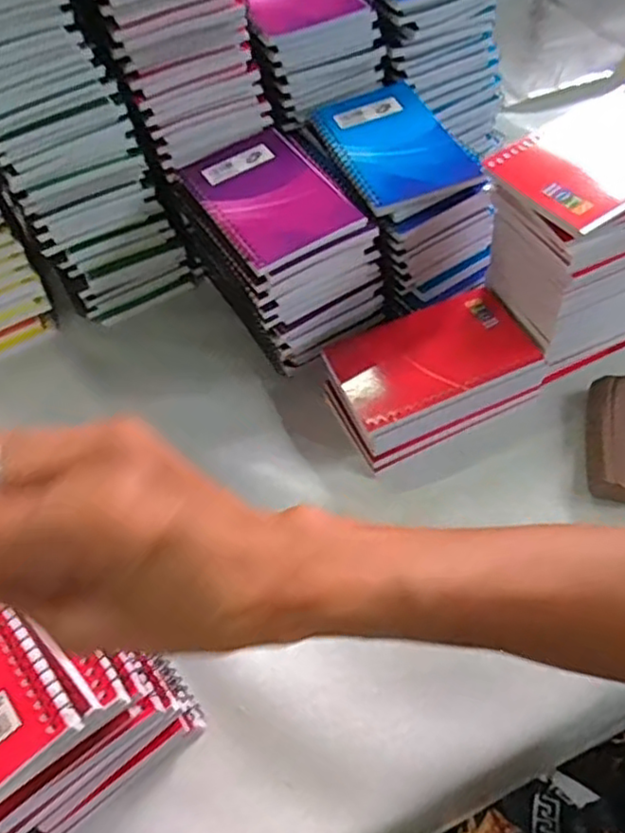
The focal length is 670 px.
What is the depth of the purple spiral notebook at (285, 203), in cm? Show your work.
Edge pixels: (179, 174), (368, 219)
Actual span ~ 13.2 cm
Apparent span = sqrt((368 - 179)**2 + (219 - 174)**2) = 194 px
Distance from the camera = focal length * actual span / apparent span = 670 * 13.2 / 194 = 45.6 cm
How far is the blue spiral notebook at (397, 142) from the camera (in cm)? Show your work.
Edge pixels: (310, 118), (484, 180)
Actual span ~ 12.9 cm
Apparent span = sqrt((484 - 310)**2 + (180 - 118)**2) = 185 px
Distance from the camera = focal length * actual span / apparent span = 670 * 12.9 / 185 = 46.7 cm
